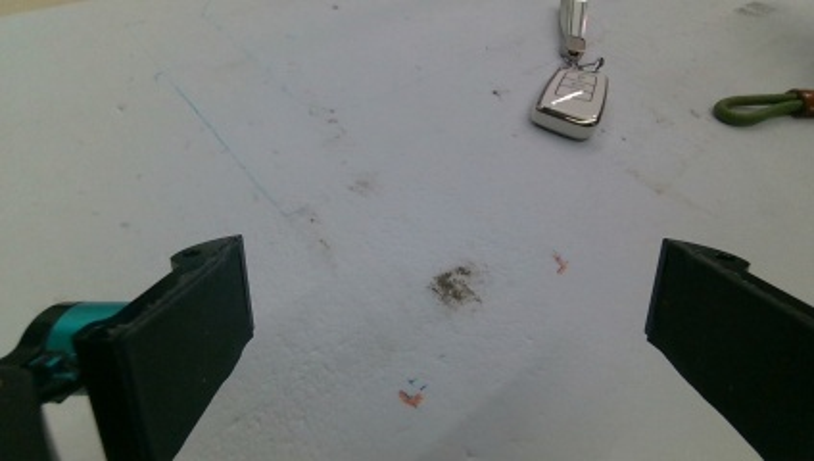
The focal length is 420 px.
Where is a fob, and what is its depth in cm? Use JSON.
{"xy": [567, 112], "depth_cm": 25.8}
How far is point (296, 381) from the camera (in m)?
0.158
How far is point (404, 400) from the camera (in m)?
0.158
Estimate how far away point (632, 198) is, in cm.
23.9
